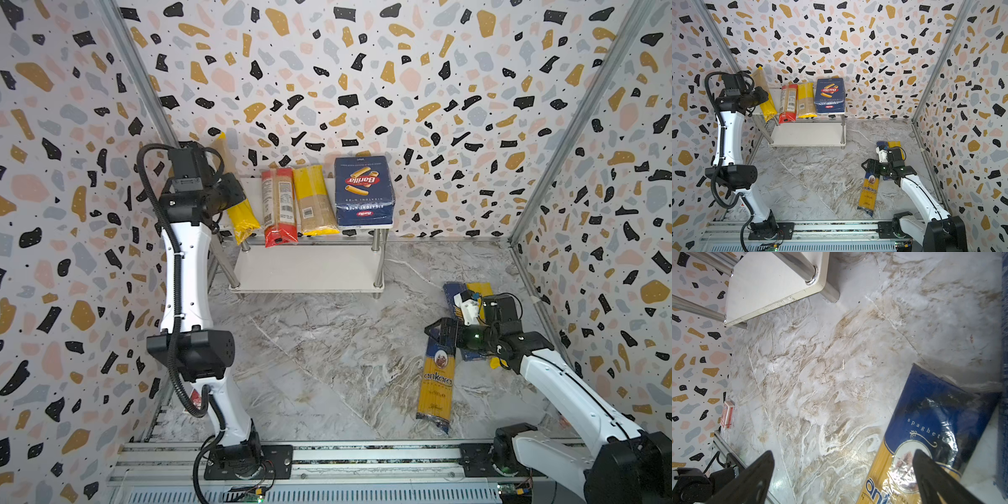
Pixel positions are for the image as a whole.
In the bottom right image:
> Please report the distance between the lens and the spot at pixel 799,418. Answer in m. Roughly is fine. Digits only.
0.32
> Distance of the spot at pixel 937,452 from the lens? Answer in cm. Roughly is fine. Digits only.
14
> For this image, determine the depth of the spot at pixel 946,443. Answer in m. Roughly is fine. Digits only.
0.14
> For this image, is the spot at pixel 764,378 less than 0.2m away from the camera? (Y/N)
N.
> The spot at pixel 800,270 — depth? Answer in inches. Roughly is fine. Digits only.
8
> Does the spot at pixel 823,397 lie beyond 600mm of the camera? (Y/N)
N.
